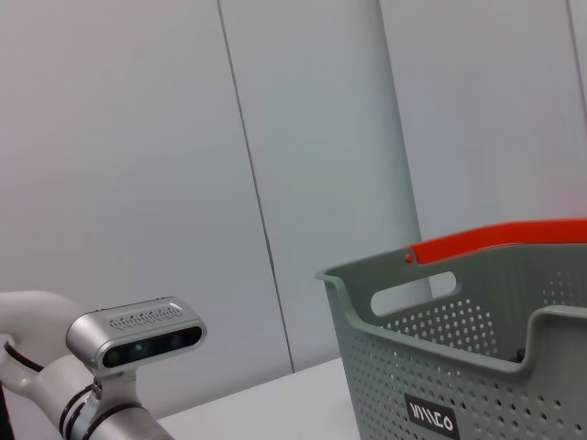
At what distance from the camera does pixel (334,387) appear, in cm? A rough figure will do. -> around 76 cm
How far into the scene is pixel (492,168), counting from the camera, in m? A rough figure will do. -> around 0.76 m
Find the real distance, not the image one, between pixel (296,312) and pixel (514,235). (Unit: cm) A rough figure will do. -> around 38 cm
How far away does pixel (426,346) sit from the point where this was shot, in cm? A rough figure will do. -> around 37 cm
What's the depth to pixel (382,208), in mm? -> around 931 mm
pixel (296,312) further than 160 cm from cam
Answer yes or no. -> no
